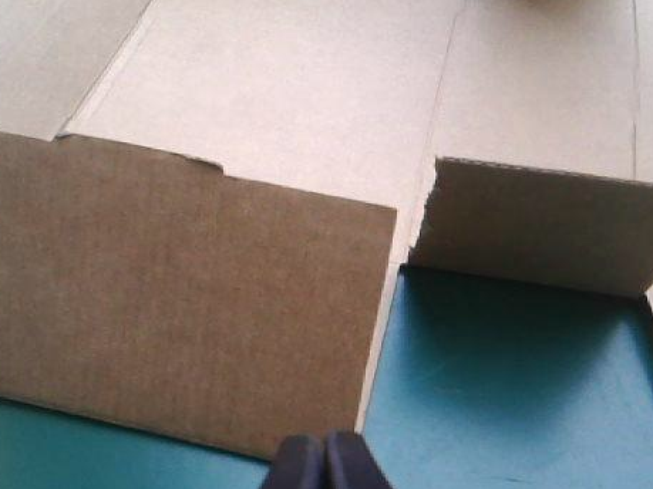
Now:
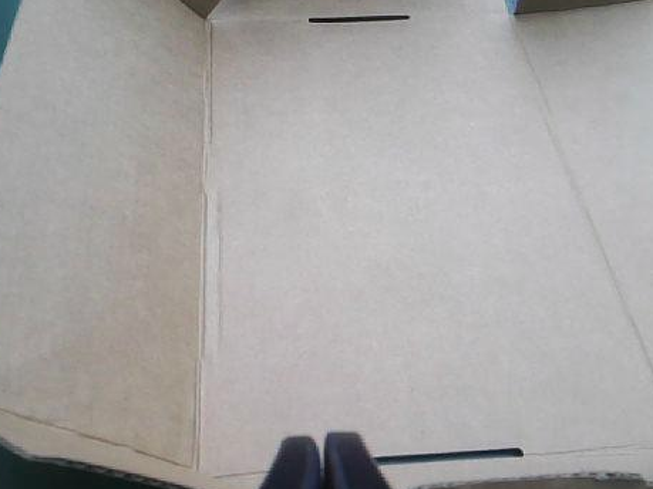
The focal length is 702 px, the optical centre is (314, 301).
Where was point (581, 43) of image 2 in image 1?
[577, 40]
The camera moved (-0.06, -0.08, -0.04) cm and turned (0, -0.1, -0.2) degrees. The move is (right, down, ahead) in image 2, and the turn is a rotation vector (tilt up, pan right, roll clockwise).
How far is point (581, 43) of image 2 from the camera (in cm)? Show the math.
Same point in image 1: (577, 40)
Lens distortion: small
With the camera's turn undone = (577, 40) rotated by (0, 0.1, 0.2) degrees = (579, 41)
Disparity in x = 579 - 581 = -2 px, too small to triangulate
Estimated depth ≈ 40.9 cm
